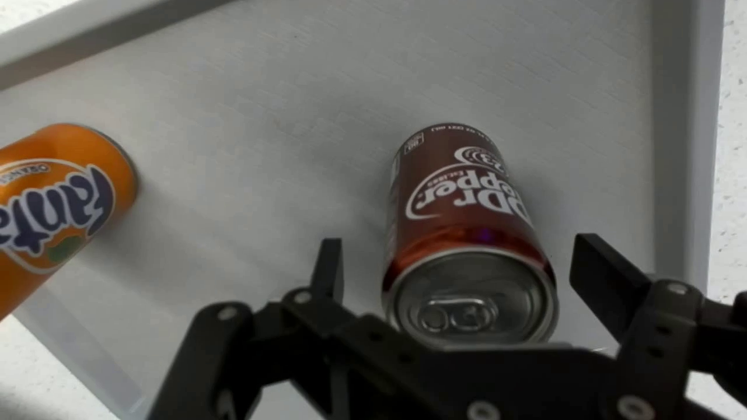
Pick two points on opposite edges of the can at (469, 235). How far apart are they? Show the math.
Real size: about 4.8 cm
Edges: (386, 241), (534, 231)
Size in pixels = sqrt((534 - 386)^2 + (241 - 231)^2) = 148 px
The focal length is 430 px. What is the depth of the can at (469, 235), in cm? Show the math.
Distance = focal length * real size / size in pixels = 430 * 4.8 / 148 = 13.9 cm
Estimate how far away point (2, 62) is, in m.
0.20
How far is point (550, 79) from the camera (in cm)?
19.7
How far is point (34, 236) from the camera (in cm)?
17.1
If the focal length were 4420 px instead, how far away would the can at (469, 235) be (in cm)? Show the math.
Distance = focal length * real size / size in pixels = 4420 * 4.8 / 148 = 143.4 cm
